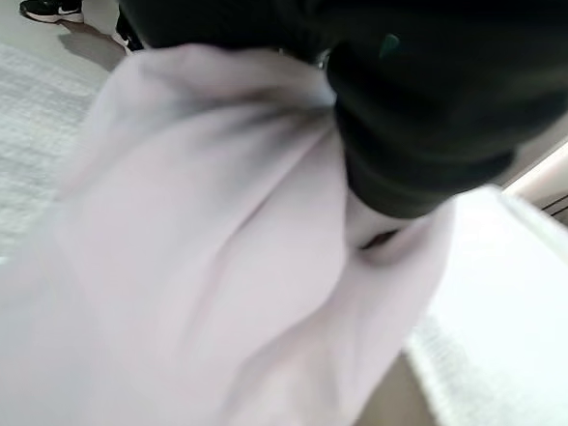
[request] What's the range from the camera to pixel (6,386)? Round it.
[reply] 10 cm
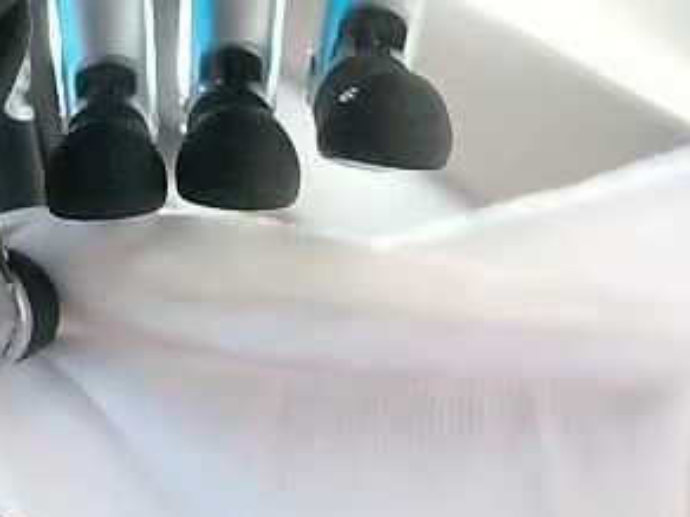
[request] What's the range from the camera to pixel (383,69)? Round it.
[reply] 15 cm
